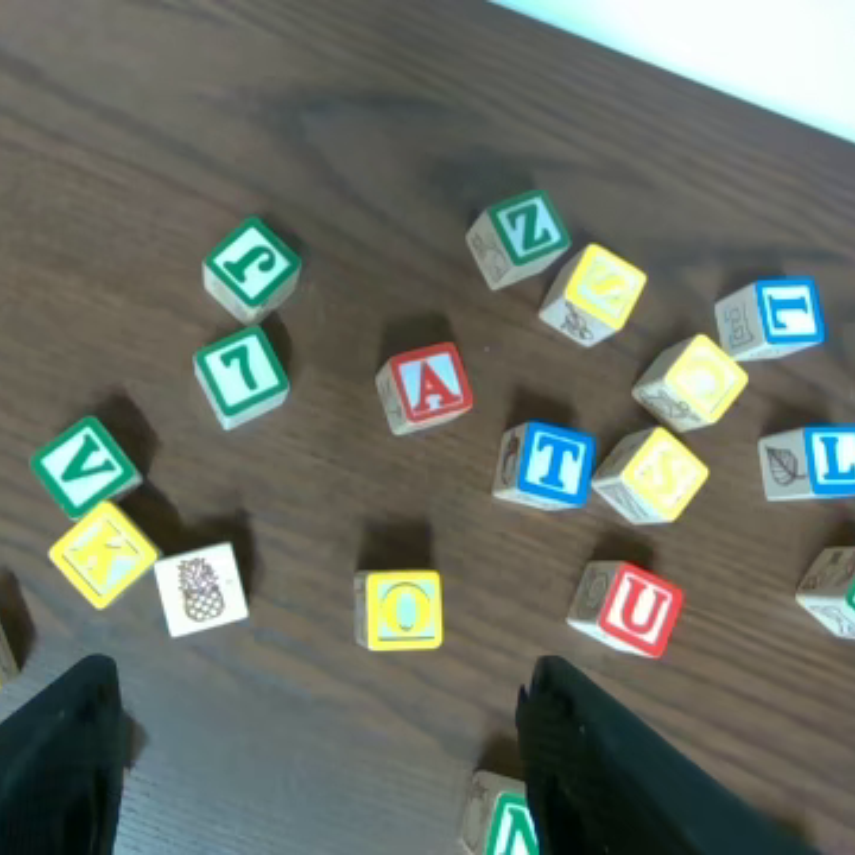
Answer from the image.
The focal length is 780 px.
Prompt: Reading the picture as a north-up map, is the pineapple-picture cube at (203, 594) further north than the yellow cube at (599, 283)?
Response: no

Prompt: Suppose the yellow cube at (599, 283) and the yellow-faced cube at (103, 556) trade spots. Would the yellow cube at (599, 283) then be the one farther left in the image?
Response: yes

Prompt: If x-coordinates increased from the right edge toward the left edge, would the yellow cube at (599, 283) have a higher x-coordinate than the yellow-faced cube at (103, 556)?
Response: no

Prompt: Is less or more of the pineapple-picture cube at (203, 594) found on the photo's left half than on its right half?
Response: more

